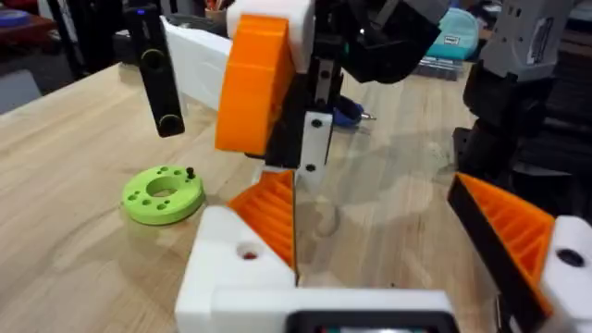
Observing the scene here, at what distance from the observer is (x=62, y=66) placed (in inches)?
99.84

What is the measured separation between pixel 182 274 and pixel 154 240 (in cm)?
5.7

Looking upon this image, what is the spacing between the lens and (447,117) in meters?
0.611

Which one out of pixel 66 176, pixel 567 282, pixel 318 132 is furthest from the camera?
pixel 66 176

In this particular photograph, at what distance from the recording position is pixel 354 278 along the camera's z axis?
1.091ft

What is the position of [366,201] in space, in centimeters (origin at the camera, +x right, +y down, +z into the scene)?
(9.2, 3.9, 42.4)

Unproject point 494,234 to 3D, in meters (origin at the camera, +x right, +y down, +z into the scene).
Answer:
(0.111, 0.036, 0.186)

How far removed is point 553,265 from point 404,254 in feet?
0.740

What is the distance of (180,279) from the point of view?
0.323 m

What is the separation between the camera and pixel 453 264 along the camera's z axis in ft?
1.158

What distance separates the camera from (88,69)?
80.31 inches

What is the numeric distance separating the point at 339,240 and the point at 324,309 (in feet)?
0.910

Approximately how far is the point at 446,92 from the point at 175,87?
0.593 metres

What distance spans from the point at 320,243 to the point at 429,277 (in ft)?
0.375

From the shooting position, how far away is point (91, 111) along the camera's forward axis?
56.6 cm

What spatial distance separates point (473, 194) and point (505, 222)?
0.025 m

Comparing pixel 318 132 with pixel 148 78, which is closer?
pixel 318 132

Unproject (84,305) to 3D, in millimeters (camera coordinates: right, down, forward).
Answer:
(-184, 119, 296)

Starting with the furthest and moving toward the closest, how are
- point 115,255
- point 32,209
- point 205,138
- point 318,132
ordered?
1. point 205,138
2. point 32,209
3. point 115,255
4. point 318,132

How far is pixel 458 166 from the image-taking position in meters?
0.479

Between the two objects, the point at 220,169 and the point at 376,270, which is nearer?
the point at 376,270

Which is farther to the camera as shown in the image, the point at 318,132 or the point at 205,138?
the point at 205,138

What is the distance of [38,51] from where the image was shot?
9.121 ft
